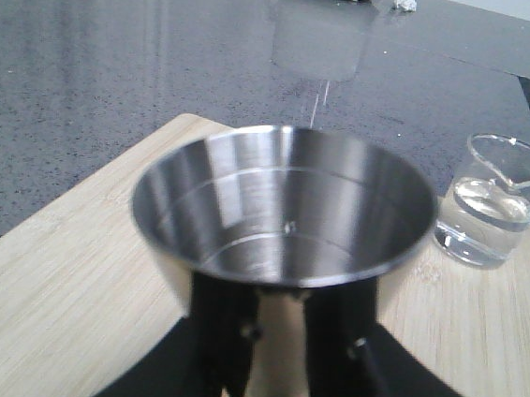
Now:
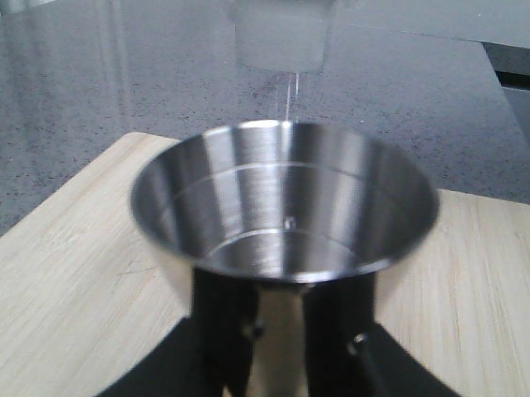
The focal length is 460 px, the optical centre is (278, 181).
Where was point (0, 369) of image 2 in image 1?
[69, 307]
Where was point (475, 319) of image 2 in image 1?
[501, 330]
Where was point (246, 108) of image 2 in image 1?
[291, 106]
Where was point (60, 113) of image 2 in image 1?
[115, 86]
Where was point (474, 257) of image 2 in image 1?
[503, 275]
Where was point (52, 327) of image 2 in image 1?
[116, 277]
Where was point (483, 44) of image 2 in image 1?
[519, 78]
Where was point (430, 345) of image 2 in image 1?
[458, 346]
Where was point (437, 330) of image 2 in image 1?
[466, 334]
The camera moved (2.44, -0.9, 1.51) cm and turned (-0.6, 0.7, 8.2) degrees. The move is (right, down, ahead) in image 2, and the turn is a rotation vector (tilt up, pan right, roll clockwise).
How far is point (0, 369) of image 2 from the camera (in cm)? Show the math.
Same point in image 1: (69, 307)
Lens distortion: small
With the camera's turn undone = (69, 307) rotated by (0.6, -0.7, -8.2) degrees = (83, 331)
Disparity in x = 83 - 0 = 83 px
Pixels from centre = 83 - 278 = -195 px
Depth = (focal length * move right - pixels from centre * move ahead) / disparity = (460 * 2.44 - (-195) * 1.51) / 83 = (1122.4 - (-294.45)) / 83 = 1416.85 / 83 = 17.1 cm
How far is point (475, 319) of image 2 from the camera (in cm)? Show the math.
Same point in image 1: (501, 330)
Lens distortion: small
With the camera's turn undone = (501, 330) rotated by (0.6, -0.7, -8.2) degrees = (512, 291)
Disparity in x = 512 - 475 = 37 px
Pixels from centre = 512 - 278 = 234 px
Depth = (focal length * move right - pixels from centre * move ahead) / disparity = (460 * 2.44 - 234 * 1.51) / 37 = (1122.4 - 353.34) / 37 = 769.06 / 37 = 20.8 cm
